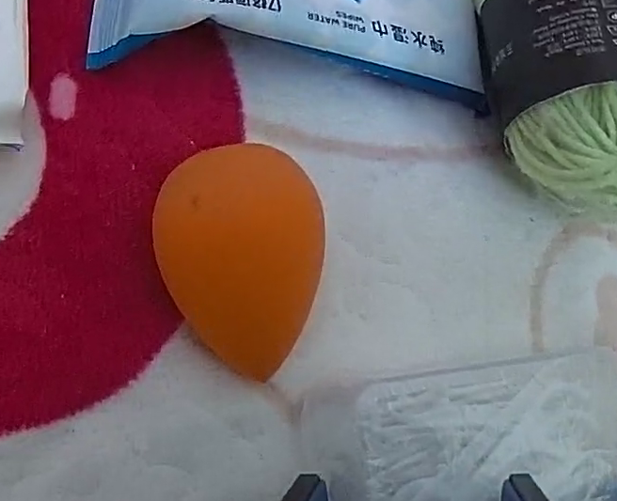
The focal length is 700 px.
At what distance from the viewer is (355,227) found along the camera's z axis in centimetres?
19.3

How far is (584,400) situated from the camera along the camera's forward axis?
17.9cm

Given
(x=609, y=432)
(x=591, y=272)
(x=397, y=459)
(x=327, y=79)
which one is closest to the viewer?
(x=397, y=459)

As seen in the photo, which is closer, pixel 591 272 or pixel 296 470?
pixel 296 470

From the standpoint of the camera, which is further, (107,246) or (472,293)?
(472,293)

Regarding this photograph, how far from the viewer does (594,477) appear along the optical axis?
0.17 meters

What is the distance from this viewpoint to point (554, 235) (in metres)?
0.22

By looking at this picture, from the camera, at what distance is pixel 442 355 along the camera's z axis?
19.3 cm

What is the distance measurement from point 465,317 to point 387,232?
3.4 centimetres

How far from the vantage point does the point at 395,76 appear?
20.4 centimetres

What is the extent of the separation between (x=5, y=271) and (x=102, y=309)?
2.6cm

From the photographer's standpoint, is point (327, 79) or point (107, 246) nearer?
point (107, 246)

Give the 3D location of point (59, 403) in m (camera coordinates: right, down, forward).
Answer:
(-0.058, 0.034, 0.152)

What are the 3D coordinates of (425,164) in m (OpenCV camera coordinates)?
(0.035, -0.026, 0.207)

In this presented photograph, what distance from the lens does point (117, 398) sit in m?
0.16

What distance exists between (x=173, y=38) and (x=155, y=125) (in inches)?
1.07

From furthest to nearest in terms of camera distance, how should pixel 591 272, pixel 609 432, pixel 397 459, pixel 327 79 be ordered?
1. pixel 591 272
2. pixel 327 79
3. pixel 609 432
4. pixel 397 459

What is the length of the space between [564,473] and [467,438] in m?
0.03

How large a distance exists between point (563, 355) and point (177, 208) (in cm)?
10.8

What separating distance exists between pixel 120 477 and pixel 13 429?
0.090 ft

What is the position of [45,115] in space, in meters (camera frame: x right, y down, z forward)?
(-0.067, -0.035, 0.167)

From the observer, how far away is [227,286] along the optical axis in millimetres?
154

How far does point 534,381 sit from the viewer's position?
0.17m
